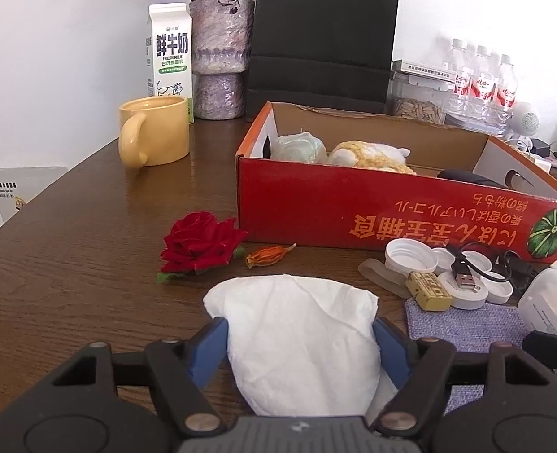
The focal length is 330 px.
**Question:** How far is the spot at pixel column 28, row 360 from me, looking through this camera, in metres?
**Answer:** 0.150m

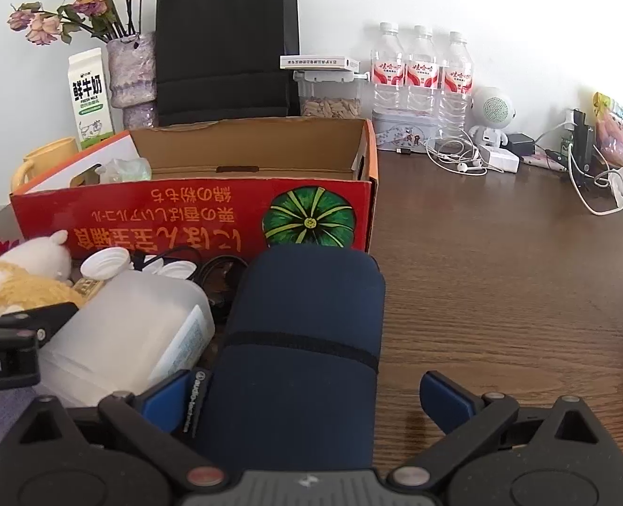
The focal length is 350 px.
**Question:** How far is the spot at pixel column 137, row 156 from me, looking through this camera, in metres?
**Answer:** 0.438m

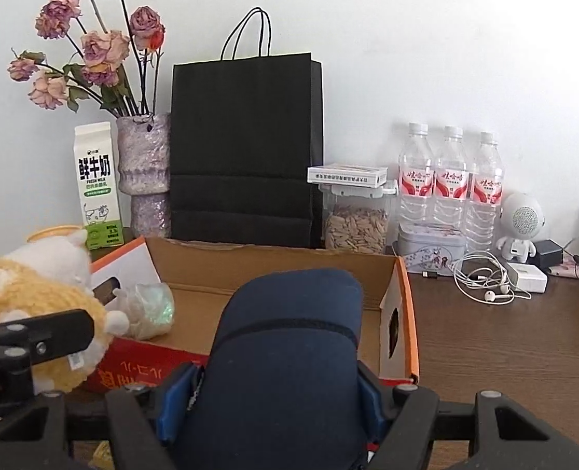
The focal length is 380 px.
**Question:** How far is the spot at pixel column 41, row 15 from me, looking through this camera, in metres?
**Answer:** 0.522m

